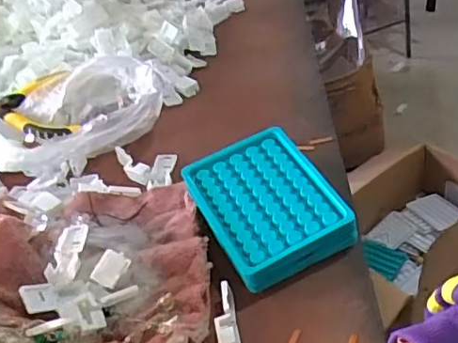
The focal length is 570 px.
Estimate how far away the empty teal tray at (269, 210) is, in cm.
46.4
